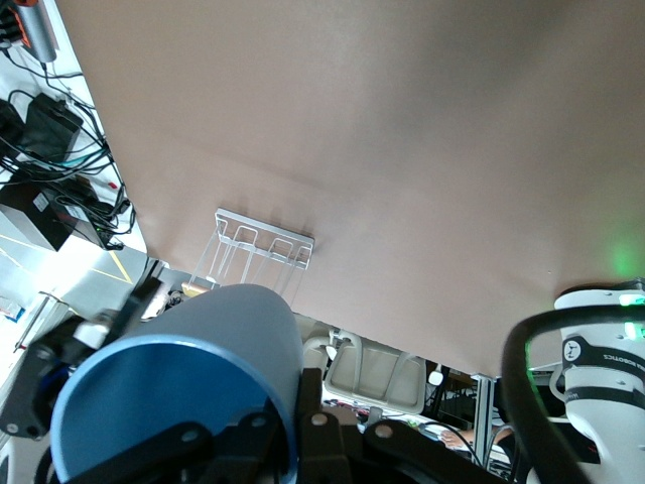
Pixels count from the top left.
How far into the scene is the cup wall at (x=181, y=374), counting from the camera? A rough figure will do. Say it as you would aloud.
Nineteen centimetres
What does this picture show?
An upside-down-looking view from a gripper camera shows a blue cup close up at the black gripper, with a plain tabletop, a white wire rack, cables and a white robot arm around it.
The spot at pixel (x=468, y=348) — depth? A rough figure will do. Say it as you would aloud.
One hundred six centimetres
Estimate the distance from the camera to the spot at pixel (x=162, y=102). A rough figure will do. Say it as you would aloud.
Fifty-nine centimetres
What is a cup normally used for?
Holding drinks
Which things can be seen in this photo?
A blue cup, a white wire rack, a tabletop, a light-coloured tray, tangled black cables, black gripper parts and a white robot arm are in view.
